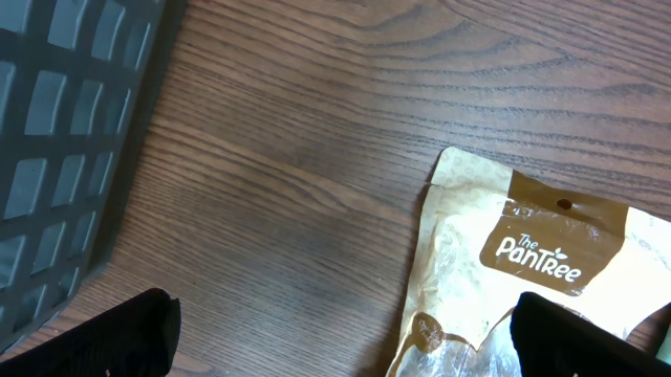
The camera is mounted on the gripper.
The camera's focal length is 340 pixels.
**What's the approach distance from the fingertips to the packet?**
9.7 cm

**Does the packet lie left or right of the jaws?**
right

